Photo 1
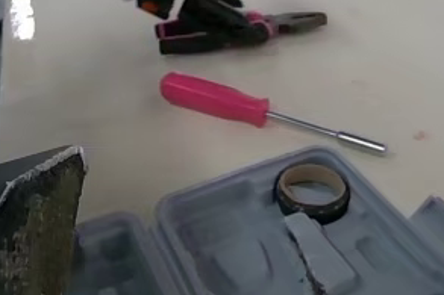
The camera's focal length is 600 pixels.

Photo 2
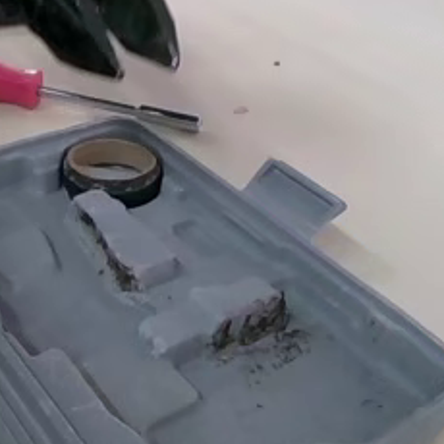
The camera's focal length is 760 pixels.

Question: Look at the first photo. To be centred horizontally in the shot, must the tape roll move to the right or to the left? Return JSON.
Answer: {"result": "left"}

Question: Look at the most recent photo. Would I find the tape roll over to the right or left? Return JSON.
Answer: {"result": "left"}

